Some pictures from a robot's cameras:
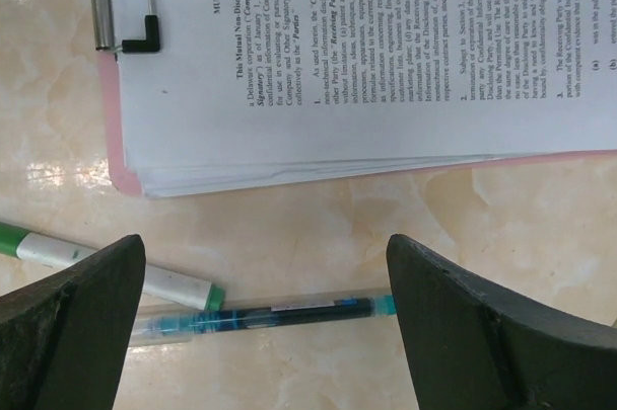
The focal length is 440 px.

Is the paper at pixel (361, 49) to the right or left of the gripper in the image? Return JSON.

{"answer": "right"}

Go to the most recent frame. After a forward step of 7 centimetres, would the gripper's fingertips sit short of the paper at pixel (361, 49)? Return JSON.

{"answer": true}

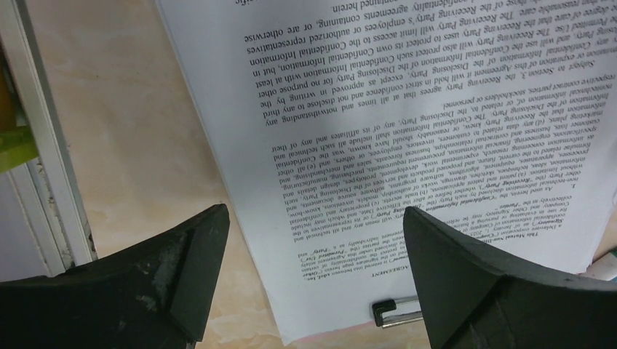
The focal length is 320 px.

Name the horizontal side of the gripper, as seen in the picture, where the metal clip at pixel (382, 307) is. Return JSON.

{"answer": "right"}

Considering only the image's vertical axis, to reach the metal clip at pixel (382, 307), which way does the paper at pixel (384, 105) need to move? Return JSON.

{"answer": "down"}

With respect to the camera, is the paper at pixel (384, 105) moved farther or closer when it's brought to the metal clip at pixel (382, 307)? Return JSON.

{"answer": "farther"}

